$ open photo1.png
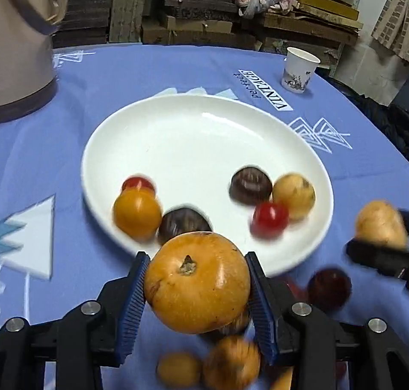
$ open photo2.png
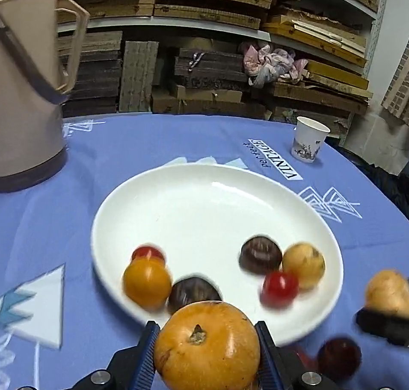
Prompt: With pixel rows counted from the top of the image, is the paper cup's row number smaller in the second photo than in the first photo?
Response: no

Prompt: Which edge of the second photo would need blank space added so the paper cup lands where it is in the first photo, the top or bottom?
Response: bottom

